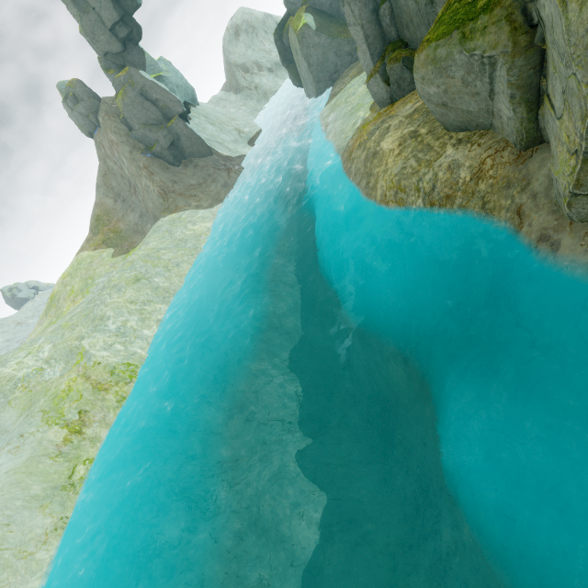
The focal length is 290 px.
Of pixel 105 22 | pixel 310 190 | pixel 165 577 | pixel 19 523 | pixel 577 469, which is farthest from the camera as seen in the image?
pixel 105 22

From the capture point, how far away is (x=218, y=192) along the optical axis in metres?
32.1

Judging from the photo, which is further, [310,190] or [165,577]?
[310,190]

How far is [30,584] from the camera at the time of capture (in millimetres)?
12516

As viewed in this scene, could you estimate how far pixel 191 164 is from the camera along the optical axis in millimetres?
34062

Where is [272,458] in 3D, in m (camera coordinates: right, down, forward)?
(-1.08, 8.22, 14.66)

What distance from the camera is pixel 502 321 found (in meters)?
7.67

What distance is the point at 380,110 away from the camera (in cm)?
1514

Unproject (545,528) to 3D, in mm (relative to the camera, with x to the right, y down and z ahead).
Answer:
(4991, 4663, 5840)

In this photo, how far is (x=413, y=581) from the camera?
10.1m

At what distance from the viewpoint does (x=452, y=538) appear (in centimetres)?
918

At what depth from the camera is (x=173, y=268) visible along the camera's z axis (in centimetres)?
2488

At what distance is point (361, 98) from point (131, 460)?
83.4ft

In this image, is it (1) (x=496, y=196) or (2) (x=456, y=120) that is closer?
(1) (x=496, y=196)

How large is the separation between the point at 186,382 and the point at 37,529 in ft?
29.2

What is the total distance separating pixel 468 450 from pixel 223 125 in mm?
44171

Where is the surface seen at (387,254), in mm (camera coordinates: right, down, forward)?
(3695, -1583, 11648)

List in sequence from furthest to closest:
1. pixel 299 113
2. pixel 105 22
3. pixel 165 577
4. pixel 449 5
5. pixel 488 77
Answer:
pixel 299 113
pixel 105 22
pixel 165 577
pixel 449 5
pixel 488 77

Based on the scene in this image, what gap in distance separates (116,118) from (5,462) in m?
34.8

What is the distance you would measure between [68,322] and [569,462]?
2905 cm

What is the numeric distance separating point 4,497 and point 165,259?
680 inches

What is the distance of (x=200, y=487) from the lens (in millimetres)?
14523

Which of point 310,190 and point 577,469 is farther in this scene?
point 310,190
